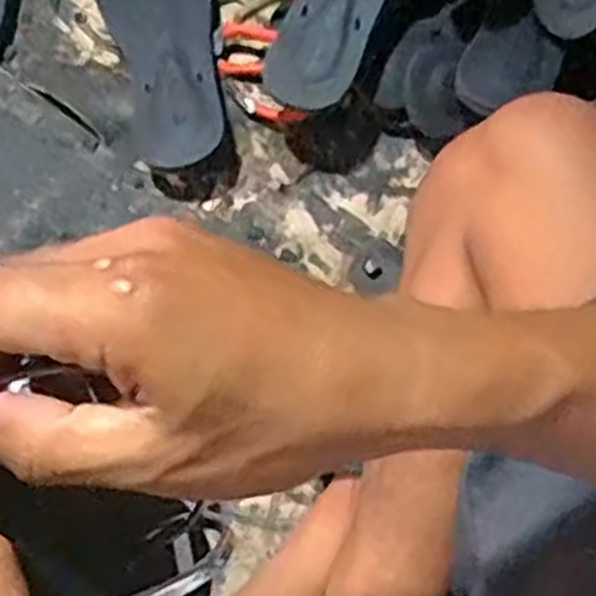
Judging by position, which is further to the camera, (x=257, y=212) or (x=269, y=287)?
(x=257, y=212)

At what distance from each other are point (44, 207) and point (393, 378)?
0.520 metres

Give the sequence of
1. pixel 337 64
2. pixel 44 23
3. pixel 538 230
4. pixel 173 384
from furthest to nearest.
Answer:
pixel 44 23
pixel 337 64
pixel 538 230
pixel 173 384

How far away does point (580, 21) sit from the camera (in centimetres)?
68.0

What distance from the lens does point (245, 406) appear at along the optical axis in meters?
0.234

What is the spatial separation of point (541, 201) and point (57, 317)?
1.048ft

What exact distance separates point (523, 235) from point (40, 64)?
0.457 metres

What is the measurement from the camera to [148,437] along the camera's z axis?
238mm

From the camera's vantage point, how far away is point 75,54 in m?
0.740

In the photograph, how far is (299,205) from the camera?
717 millimetres

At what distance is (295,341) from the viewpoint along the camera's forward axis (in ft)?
0.789

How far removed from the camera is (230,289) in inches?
9.31

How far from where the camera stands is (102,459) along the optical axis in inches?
9.36

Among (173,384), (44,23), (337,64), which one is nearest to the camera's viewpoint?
(173,384)

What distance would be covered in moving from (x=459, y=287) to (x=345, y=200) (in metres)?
0.248

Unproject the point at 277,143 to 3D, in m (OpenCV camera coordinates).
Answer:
(-0.017, -0.128, 0.732)

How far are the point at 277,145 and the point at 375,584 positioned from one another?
375mm

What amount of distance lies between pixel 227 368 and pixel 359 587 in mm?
322

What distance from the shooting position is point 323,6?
674 mm

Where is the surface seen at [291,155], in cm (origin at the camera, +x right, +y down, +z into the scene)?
(-0.6, -11.7, 73.0)

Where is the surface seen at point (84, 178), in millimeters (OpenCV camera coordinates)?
(-172, -96, 713)

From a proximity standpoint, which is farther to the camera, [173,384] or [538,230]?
[538,230]

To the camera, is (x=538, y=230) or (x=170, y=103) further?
(x=170, y=103)
